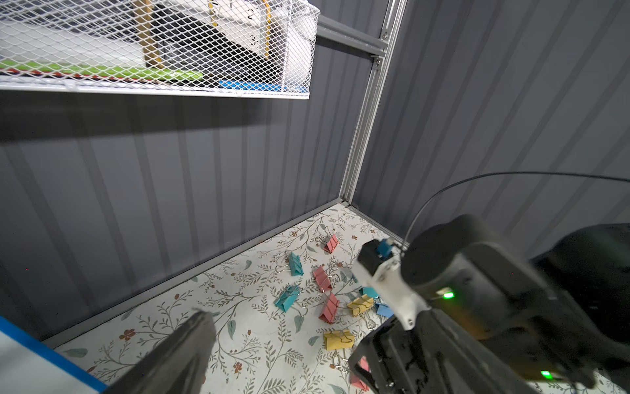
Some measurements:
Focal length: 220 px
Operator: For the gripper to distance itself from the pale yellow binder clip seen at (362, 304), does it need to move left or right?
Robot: Left.
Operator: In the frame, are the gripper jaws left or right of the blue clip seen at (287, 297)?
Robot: Right.
